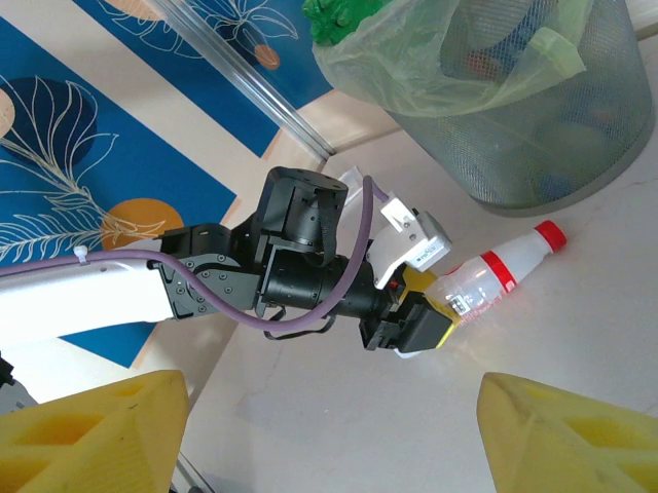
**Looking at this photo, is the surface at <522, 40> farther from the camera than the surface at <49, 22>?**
nope

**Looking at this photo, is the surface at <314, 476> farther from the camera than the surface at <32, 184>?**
nope

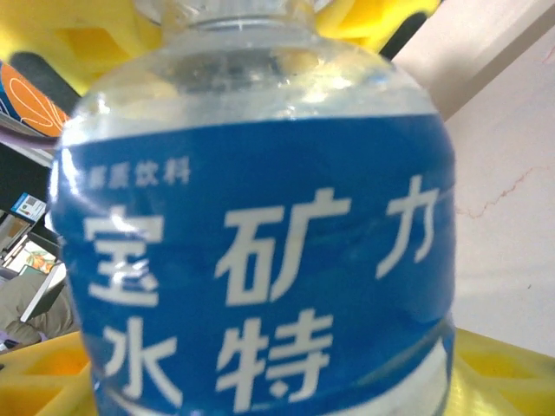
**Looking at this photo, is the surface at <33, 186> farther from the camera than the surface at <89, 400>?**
yep

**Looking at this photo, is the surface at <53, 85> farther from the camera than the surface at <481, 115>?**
nope

